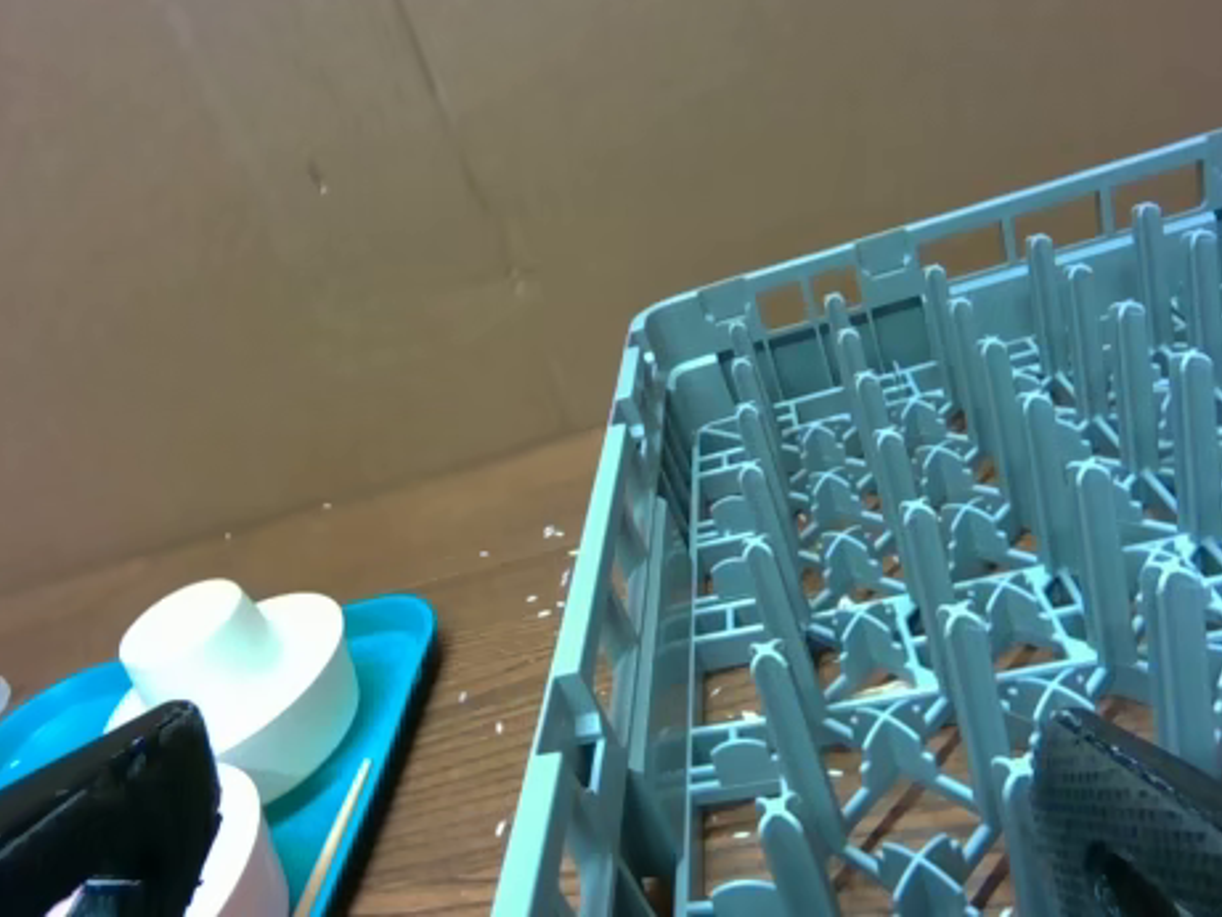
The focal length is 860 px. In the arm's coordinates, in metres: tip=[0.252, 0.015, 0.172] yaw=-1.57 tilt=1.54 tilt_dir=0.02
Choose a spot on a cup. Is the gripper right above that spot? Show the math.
Cup: at (261, 663)
Where the gripper would land: below the picture
Error right in the picture ≈ -0.220 m
Error up in the picture ≈ 0.232 m
Picture right, in the arm's axes = (cos(yaw), sin(yaw)) = (cos(-1.57), sin(-1.57)) = (0.001, -1.000)
Picture up, in the arm's axes = (-sin(yaw), cos(yaw)) = (1.000, 0.001)
Move = error right × picture right + error up × picture up = -0.220 × (0.001, -1.000) + 0.232 × (1.000, 0.001) = (0.232, 0.220) m
New position = tip + move = (0.252, 0.015) + (0.232, 0.220) = (0.484, 0.235) m
Length of the move = √(0.232² + 0.220²) = 0.320 m
Lined up (within 0.02 m)? 0.320 ≥ 0.02, so no
